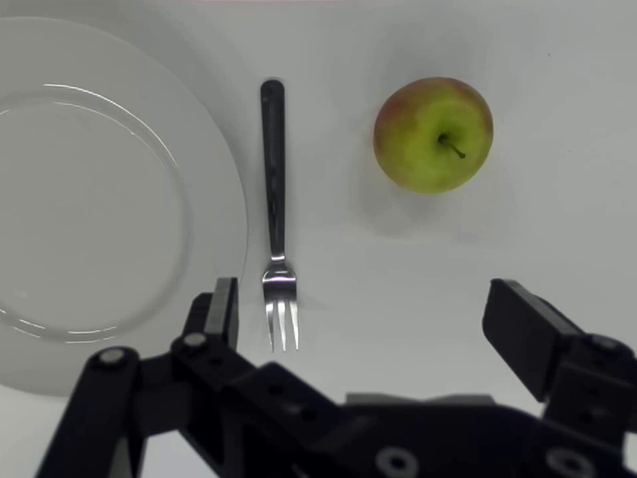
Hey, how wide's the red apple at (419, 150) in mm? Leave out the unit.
66
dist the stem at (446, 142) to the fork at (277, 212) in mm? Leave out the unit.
119
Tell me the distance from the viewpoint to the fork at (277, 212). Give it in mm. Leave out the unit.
319
